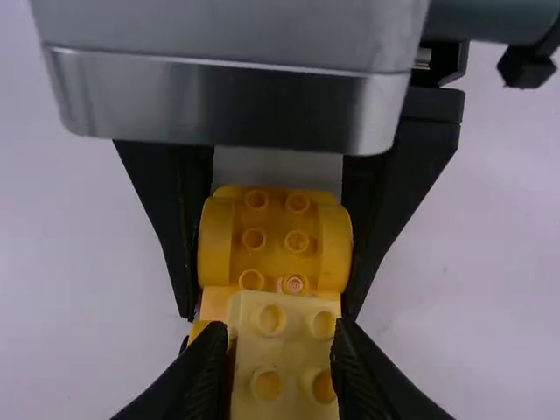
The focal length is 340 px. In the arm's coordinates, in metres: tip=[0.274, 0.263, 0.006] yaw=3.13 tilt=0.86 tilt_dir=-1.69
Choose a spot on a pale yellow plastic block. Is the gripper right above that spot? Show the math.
Pale yellow plastic block: pixel (283, 332)
Spot straight below the gripper: (283, 339)
Gap right in the picture ≈ 0.000 m
Gap up in the picture ≈ 0.002 m
Picture right, in the arm's axes = (cos(yaw), sin(yaw)) = (cos(3.13), sin(3.13)) = (-1.000, 0.012)
Picture up, in the arm's axes = (-sin(yaw), cos(yaw)) = (-0.012, -1.000)
Move = gap right × picture right + gap up × picture up = 0.000 × (-1.000, 0.012) + 0.002 × (-0.012, -1.000) = (0.000, -0.002) m
Goal = tip + move = (0.274, 0.263) + (0.000, -0.002) = (0.274, 0.261) m
Distance to move = √(0.000² + (-0.002)²) = 0.002 m
Lined up (within 0.02 m)? 0.002 < 0.02, so yes
